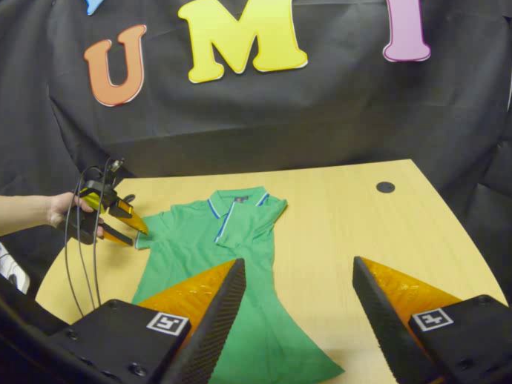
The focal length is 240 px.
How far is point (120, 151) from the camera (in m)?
0.747
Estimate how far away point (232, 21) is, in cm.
54.9
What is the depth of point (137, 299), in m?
0.328
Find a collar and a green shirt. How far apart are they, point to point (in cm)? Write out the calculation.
Collar: at (224, 200), depth ≈ 65.2 cm
Green shirt: at (214, 230), depth ≈ 54.2 cm
Gap across the image ≈ 6.5 cm
Depth gap = 65.2 − 54.2 = 11.0 cm
Total distance = √(gap across the image² + depth gap²) = √(6.5² + 11.0²) = 12.8 cm
